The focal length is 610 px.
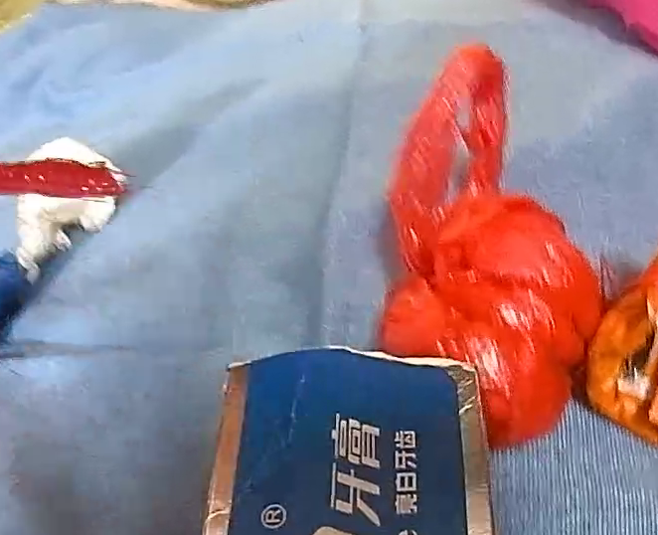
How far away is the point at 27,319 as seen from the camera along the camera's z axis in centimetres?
27.9

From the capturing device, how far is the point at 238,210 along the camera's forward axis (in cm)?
28.4

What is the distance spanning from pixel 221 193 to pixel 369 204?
0.273 ft

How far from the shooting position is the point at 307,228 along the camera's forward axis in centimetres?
25.8

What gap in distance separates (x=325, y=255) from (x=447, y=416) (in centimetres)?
13.5

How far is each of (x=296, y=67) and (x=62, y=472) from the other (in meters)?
0.31

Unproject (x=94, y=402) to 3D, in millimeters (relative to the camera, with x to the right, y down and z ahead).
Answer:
(-89, 48, 217)

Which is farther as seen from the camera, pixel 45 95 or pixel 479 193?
pixel 45 95

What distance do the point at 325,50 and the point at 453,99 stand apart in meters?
0.27

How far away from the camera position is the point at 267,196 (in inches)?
11.28

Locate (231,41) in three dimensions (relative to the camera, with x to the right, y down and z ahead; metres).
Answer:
(-0.083, -0.207, 0.516)

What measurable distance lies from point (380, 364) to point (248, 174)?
205mm

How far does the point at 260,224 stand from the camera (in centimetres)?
27.0

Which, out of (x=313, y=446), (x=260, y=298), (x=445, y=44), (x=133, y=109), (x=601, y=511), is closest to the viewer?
(x=313, y=446)

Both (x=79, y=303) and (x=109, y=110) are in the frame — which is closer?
(x=79, y=303)

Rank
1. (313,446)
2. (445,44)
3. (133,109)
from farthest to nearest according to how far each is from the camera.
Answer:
(133,109)
(445,44)
(313,446)

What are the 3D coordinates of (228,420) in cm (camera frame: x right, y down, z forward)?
(-2.0, 3.0, 11.6)

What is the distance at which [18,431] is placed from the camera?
22.0cm

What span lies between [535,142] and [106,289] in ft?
0.68

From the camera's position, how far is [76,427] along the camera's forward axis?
0.690 feet

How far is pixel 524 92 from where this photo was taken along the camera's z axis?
312mm

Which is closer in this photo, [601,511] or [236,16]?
[601,511]

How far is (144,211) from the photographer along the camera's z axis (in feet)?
1.04
